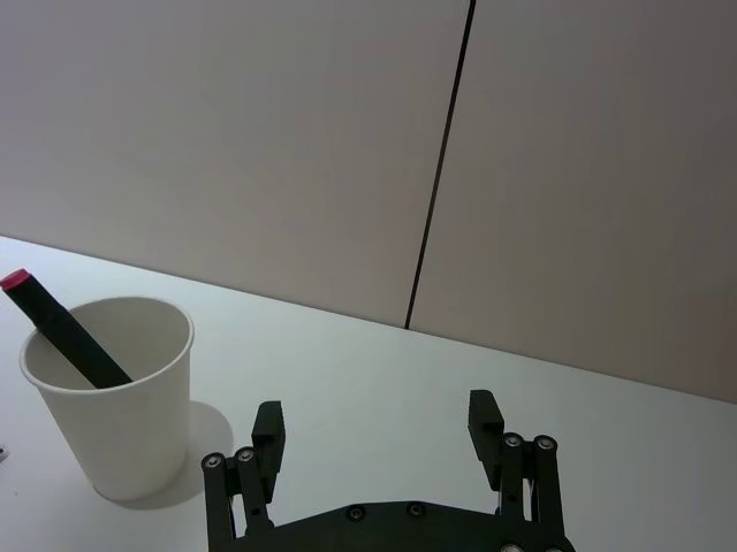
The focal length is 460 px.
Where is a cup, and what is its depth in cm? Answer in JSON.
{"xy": [127, 431], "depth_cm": 25.6}
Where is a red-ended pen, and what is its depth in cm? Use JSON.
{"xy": [52, 319], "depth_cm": 26.1}
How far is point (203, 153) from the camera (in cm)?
44.6
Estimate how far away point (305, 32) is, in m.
0.368
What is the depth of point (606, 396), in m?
0.457
